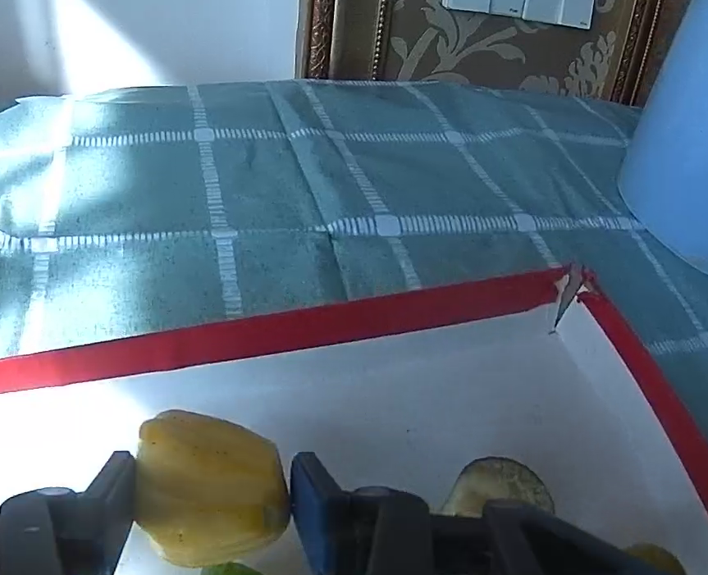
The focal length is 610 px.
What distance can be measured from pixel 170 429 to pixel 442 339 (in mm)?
144

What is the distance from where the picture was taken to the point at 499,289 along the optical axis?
10.26 inches

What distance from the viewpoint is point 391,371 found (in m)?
0.247

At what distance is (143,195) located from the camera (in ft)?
1.050

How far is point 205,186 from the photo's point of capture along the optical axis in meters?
0.337

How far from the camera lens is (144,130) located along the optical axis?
0.369 meters

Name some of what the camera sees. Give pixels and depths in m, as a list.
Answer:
- red-rimmed white tray (155, 349): 0.208 m

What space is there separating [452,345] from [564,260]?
12.2 cm

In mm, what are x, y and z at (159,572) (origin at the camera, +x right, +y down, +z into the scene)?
(-58, 90, 171)

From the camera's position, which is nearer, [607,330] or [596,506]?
[596,506]

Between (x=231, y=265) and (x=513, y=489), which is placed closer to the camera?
(x=513, y=489)

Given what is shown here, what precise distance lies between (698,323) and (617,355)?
12.1 cm

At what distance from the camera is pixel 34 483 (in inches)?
7.15

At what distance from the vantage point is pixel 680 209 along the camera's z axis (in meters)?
0.367

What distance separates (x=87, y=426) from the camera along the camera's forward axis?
201mm

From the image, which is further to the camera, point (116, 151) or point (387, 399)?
point (116, 151)

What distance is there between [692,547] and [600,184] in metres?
0.280

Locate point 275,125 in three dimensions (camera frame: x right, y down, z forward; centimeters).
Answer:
(-5.0, -10.9, 40.1)
